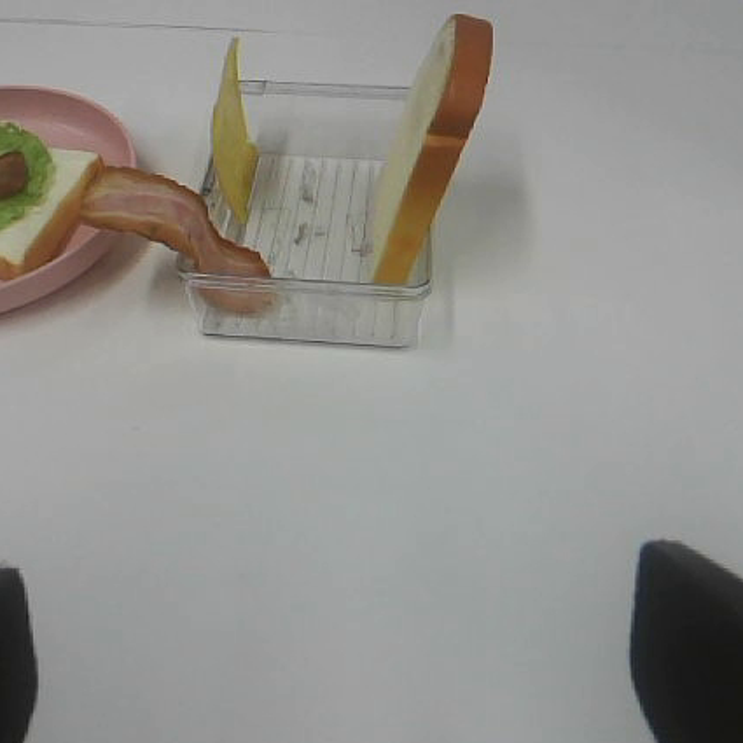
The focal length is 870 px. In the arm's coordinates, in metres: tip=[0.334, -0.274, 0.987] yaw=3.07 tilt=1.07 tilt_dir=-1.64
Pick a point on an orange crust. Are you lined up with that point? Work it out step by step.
Orange crust: pixel (467, 79)
Going straight down, the gripper lands: below the image
Offset right in the image ≈ 0.073 m
Offset up in the image ≈ 0.315 m
Image right, in the arm's axes = (cos(yaw), sin(yaw)) = (cos(3.07), sin(3.07)) = (-0.997, 0.072)
Image up, in the arm's axes = (-sin(yaw), cos(yaw)) = (-0.072, -0.997)
Move = offset right × image right + offset up × image up = 0.073 × (-0.997, 0.072) + 0.315 × (-0.072, -0.997) = (-0.095, -0.309) m
Goal = tip + move = (0.334, -0.274) + (-0.095, -0.309) = (0.239, -0.583) m
Distance to move = √((-0.095)² + (-0.309)²) = 0.323 m
Lined up (within 0.02 m)? 0.323 ≥ 0.02, so no
